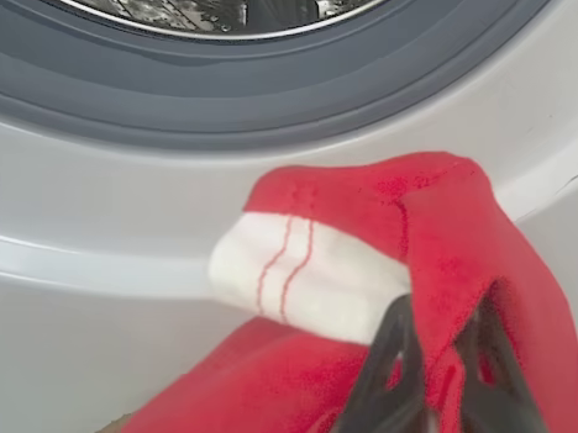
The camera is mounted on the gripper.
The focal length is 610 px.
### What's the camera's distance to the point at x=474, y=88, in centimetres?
27 centimetres.

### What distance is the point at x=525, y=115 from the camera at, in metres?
0.28 metres.

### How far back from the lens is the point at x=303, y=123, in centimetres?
28 centimetres.

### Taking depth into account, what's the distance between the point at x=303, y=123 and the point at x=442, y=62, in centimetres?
7 centimetres.

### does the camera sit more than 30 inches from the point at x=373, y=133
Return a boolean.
False

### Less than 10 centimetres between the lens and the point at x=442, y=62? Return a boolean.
False

